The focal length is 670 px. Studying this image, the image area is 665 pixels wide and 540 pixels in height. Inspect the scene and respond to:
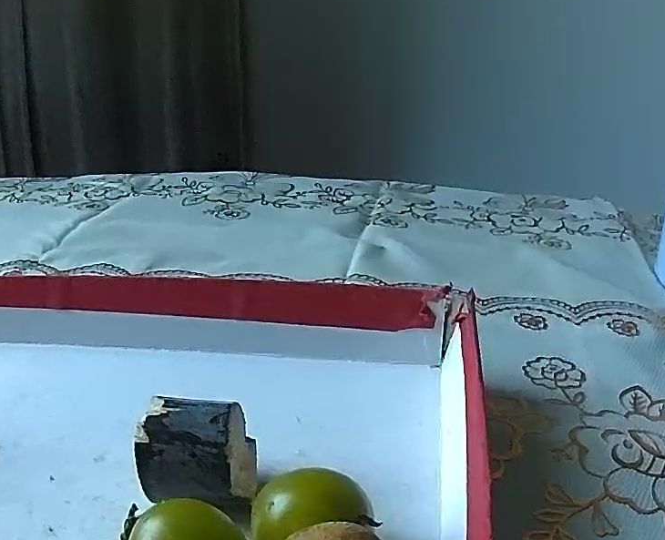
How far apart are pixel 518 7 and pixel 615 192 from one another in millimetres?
334

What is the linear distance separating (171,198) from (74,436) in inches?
12.41

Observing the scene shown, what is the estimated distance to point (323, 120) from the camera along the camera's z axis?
1.25m

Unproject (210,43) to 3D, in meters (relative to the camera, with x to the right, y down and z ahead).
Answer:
(-0.230, -0.447, 1.264)

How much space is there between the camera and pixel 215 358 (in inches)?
11.47

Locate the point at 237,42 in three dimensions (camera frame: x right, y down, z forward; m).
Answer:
(-0.180, -0.449, 1.272)

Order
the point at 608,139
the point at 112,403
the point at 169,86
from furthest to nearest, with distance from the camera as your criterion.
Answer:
the point at 169,86 > the point at 608,139 > the point at 112,403

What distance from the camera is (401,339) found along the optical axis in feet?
0.95

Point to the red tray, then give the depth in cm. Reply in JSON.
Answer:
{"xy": [168, 298], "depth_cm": 29.7}

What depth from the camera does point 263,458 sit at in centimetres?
23.2

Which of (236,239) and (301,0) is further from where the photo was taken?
(301,0)

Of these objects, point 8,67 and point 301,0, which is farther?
point 301,0

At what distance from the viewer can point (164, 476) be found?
0.19 m

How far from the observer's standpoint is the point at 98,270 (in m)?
0.41

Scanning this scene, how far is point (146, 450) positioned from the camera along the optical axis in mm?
192

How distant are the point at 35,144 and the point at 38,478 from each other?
2.801ft

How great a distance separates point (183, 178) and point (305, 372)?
1.157ft

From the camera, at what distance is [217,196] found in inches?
21.19
